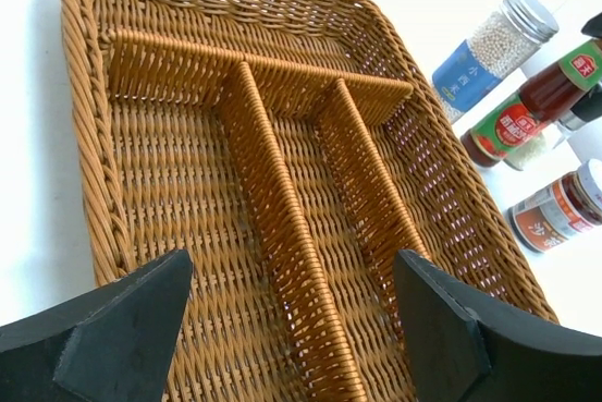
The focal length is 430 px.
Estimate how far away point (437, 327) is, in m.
0.10
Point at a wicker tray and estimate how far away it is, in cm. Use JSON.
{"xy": [263, 132], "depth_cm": 26.1}
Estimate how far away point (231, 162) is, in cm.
30.1
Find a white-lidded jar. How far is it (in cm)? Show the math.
Location: (515, 31)
Edge pixels: (471, 35), (507, 75)
Apparent size = √((507 - 471)² + (75 - 35)²) = 54 px
True size ≈ 5.2 cm
Distance from the camera = focal length × true size / apparent size = 430 × 5.2 / 54 = 41.4 cm
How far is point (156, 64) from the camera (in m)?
0.27
